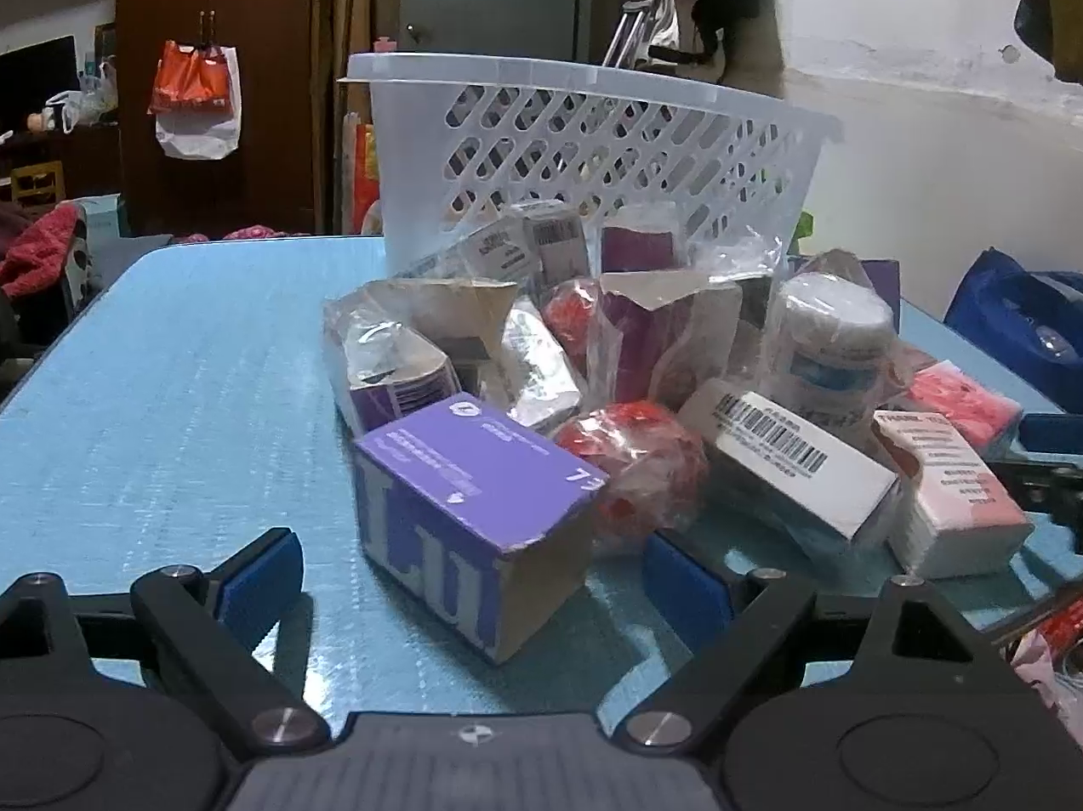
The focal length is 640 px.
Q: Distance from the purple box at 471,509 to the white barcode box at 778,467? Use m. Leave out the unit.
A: 0.097
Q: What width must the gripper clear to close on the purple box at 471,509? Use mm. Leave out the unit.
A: 63
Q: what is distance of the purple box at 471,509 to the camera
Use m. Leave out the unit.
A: 0.135
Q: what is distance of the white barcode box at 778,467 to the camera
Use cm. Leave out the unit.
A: 17.0
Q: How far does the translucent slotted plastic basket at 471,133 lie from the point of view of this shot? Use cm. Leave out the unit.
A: 28.6
